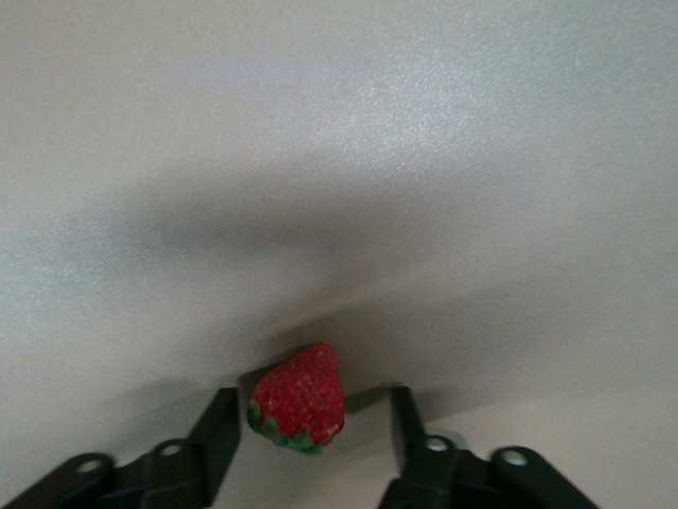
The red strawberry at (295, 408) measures 0.03 m across.
